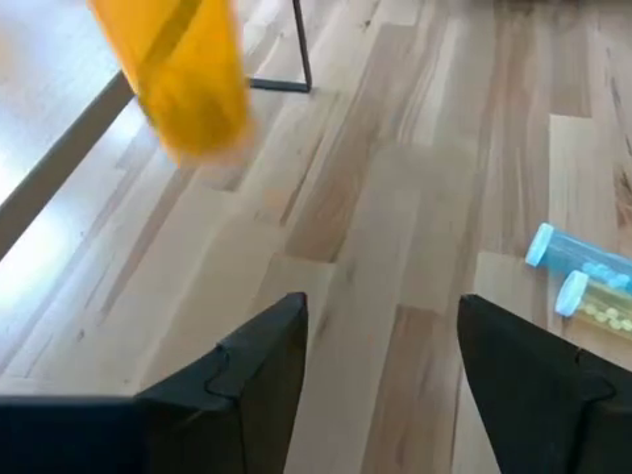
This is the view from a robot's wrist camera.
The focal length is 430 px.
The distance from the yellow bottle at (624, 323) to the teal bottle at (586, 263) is 3.8cm.
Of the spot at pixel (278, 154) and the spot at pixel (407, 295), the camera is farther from the spot at pixel (278, 154).
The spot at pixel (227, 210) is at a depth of 31.7cm.
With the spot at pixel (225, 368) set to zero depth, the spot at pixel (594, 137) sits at 24.0cm.
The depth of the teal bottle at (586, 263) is 23.4cm.
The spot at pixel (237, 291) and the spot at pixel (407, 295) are 10.7cm apart.
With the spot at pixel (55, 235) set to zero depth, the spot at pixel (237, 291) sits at -4.9cm.
